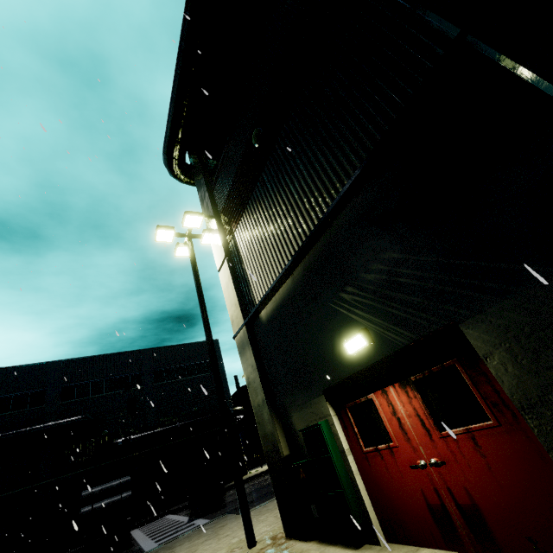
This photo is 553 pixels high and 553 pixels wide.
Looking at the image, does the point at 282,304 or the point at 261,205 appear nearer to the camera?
the point at 282,304

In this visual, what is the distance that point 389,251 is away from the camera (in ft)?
13.6

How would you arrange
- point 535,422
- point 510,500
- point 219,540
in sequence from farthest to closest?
point 219,540 → point 510,500 → point 535,422

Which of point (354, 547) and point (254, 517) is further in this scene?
point (254, 517)

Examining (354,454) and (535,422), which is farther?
(354,454)

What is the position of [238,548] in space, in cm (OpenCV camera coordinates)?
(-92, 665, 677)

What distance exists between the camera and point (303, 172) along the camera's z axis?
592 centimetres

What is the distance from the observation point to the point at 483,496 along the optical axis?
3.24 m

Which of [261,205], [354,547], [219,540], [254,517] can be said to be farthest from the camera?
[254,517]

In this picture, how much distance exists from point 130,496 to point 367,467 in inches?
658

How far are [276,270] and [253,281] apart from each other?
1.27 meters

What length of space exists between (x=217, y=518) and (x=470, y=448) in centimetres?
1221

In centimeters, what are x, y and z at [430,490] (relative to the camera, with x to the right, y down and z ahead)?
(210, 291, 377)

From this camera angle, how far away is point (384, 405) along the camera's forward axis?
173 inches

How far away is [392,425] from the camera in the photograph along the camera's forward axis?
14.0 feet

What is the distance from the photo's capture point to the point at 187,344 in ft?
110

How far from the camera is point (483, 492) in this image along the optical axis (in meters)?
3.24

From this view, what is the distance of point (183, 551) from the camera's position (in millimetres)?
8352

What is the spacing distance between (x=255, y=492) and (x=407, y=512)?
16360 millimetres

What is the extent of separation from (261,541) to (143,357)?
91.6ft

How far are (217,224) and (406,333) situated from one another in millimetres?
7707

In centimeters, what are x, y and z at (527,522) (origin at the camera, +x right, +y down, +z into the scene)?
(263, 258, 290)

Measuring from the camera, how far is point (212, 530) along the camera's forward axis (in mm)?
9711
